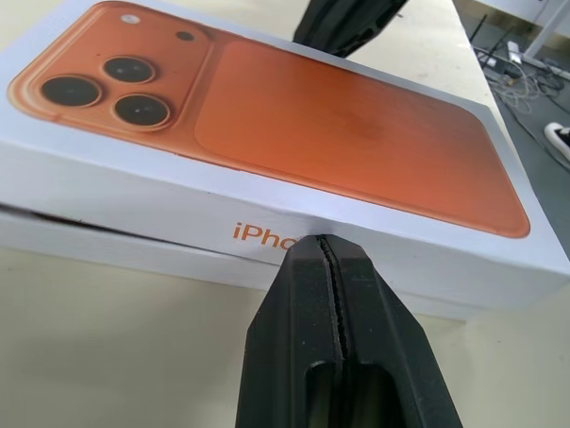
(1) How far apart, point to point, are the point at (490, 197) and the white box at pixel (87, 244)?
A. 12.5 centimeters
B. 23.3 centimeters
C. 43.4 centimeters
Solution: A. 12.5 centimeters
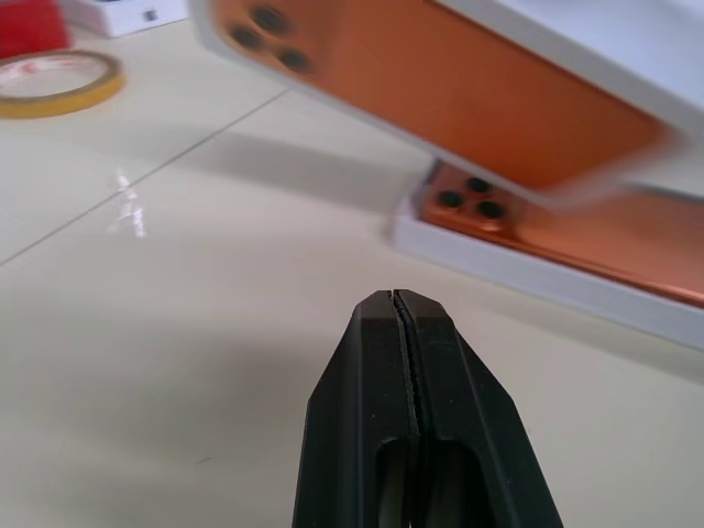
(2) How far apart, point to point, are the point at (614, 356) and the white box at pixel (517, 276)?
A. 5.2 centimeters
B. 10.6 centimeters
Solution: A. 5.2 centimeters
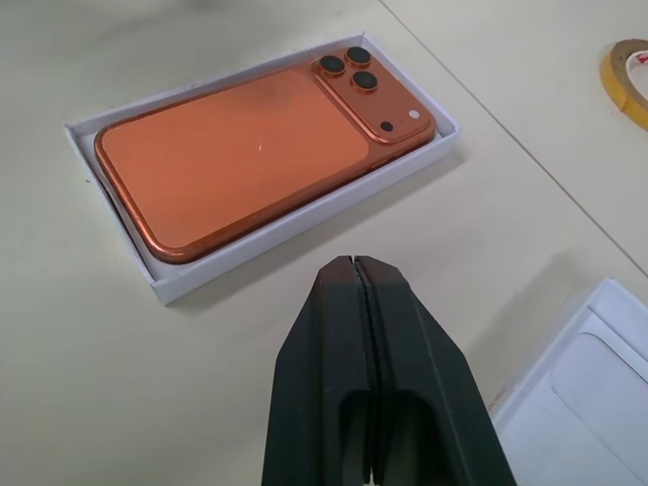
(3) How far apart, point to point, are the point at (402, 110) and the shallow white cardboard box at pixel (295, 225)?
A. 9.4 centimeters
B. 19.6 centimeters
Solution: A. 9.4 centimeters
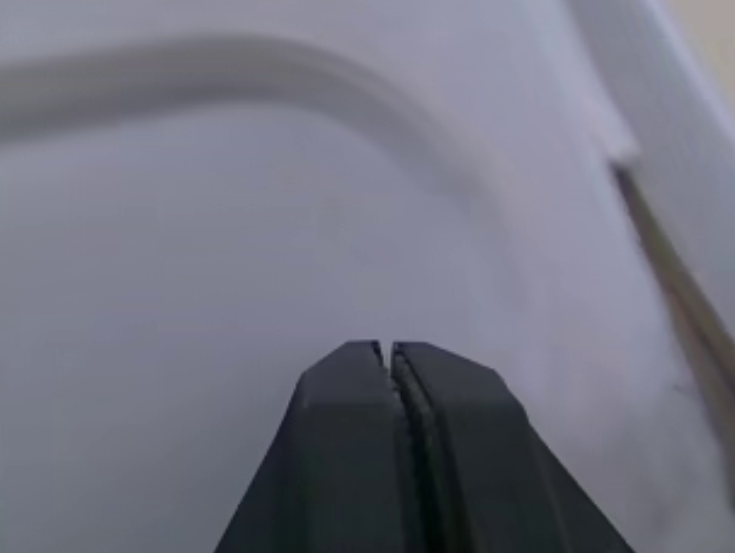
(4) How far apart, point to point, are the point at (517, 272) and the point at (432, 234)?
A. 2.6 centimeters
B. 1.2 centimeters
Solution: B. 1.2 centimeters
